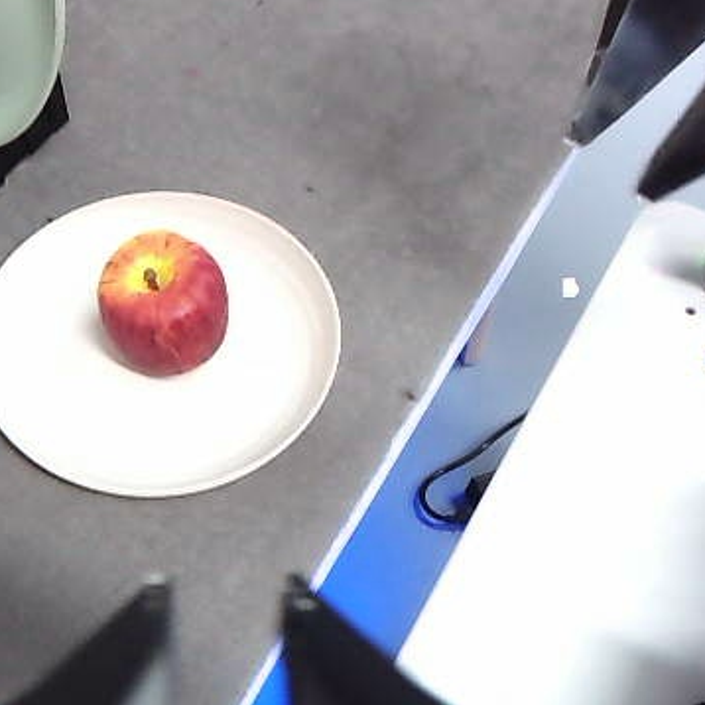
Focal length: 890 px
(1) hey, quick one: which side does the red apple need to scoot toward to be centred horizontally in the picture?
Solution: right
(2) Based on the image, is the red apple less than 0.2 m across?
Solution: yes
